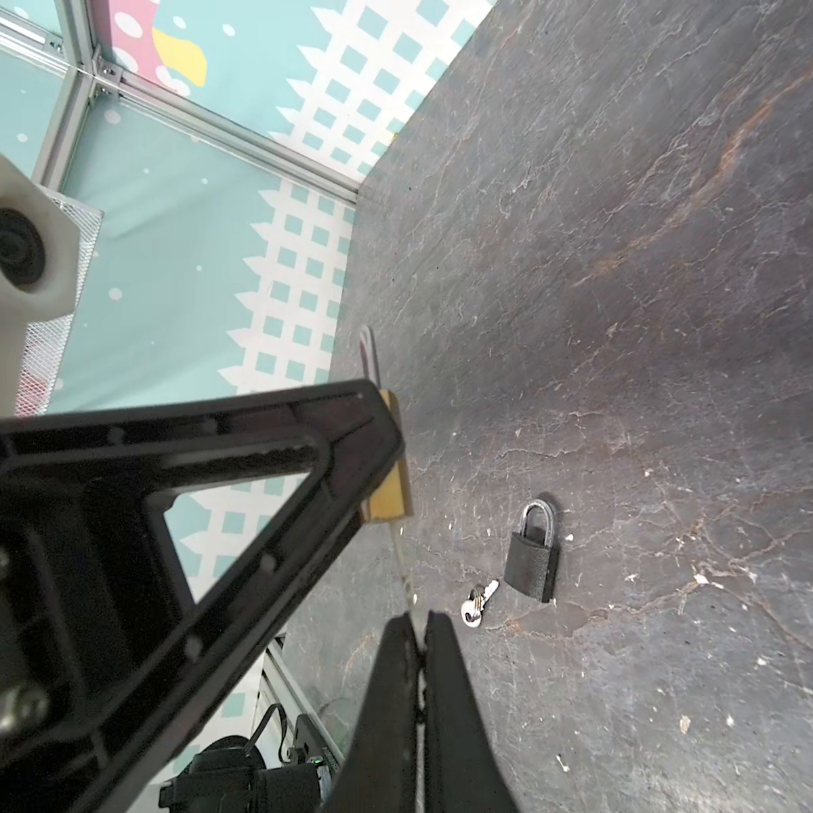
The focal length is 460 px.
Question: To keep a tool well away from the dark padlock seen at column 535, row 556, on which side of the brass padlock seen at column 389, row 493 should it wait, left or right in the image?
(a) right
(b) left
Answer: (b)

Question: To crop away whatever lies beyond the dark padlock seen at column 535, row 556, on the side opposite the brass padlock seen at column 389, row 493, which edge of the image would you trim, left or right?
(a) right
(b) left
Answer: (a)

Question: If a second camera were placed far out along the first camera's view direction, facing back at it, which object would it see as more distant, the brass padlock seen at column 389, row 493 or the dark padlock seen at column 535, row 556?
(a) the brass padlock
(b) the dark padlock
Answer: (a)

